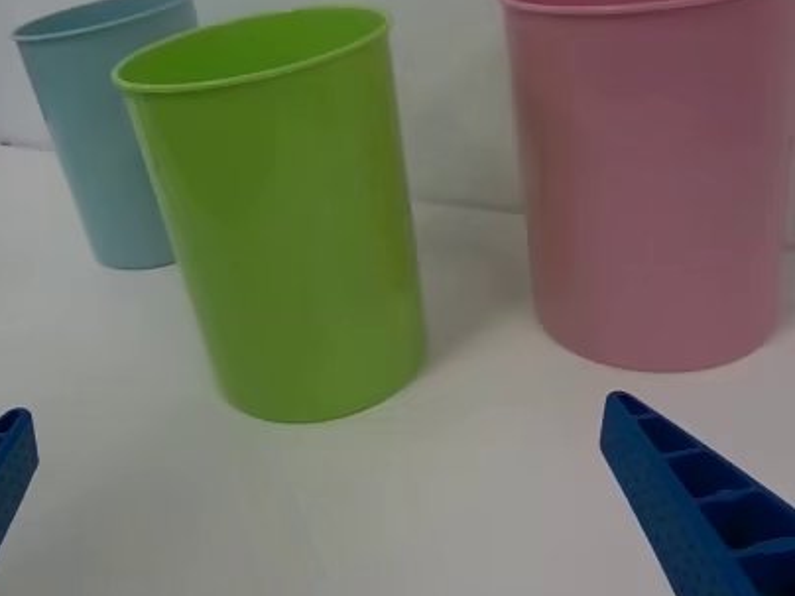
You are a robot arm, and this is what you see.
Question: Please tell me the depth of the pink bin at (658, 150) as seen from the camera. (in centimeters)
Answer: 37.1 cm

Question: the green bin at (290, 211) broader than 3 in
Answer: Yes

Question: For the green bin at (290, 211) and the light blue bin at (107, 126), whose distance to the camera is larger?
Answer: The light blue bin

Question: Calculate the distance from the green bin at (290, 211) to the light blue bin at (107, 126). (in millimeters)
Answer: 277 mm

